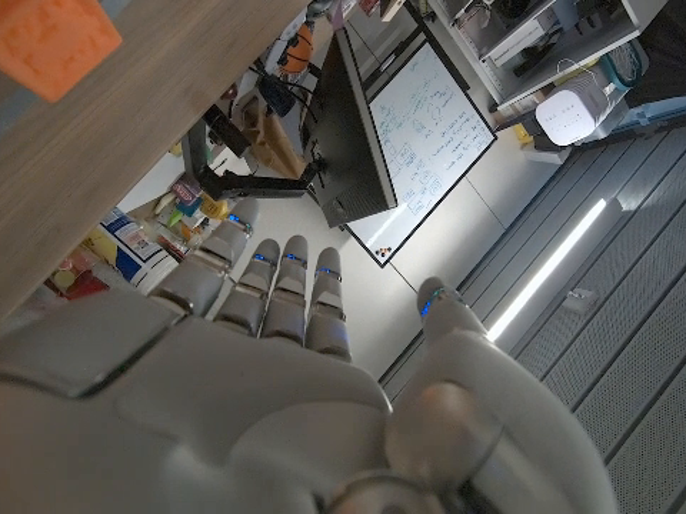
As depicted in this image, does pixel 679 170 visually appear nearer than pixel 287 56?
No

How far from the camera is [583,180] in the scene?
2328 millimetres

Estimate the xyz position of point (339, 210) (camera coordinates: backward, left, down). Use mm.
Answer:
(-1021, 12, -137)

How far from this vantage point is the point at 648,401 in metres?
1.143

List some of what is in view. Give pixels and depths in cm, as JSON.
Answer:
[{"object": "cube", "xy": [32, 40], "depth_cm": 15.4}, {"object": "whiteboard", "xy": [428, 110], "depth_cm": 209.5}]

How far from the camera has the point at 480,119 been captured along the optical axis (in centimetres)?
218.2

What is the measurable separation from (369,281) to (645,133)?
6.952ft

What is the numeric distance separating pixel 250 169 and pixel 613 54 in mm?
2103

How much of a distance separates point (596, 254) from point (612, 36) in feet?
3.378

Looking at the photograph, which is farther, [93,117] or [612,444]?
[612,444]

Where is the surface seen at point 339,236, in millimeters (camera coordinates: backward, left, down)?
(-2341, 27, -140)

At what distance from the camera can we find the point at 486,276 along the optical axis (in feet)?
7.776

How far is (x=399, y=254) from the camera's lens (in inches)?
95.81

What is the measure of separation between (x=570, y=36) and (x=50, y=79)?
8.315ft

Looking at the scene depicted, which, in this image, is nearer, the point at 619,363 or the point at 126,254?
the point at 126,254

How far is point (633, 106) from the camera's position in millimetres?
2095

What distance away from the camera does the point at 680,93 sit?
186.3 centimetres

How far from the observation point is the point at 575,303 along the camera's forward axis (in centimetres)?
164.4
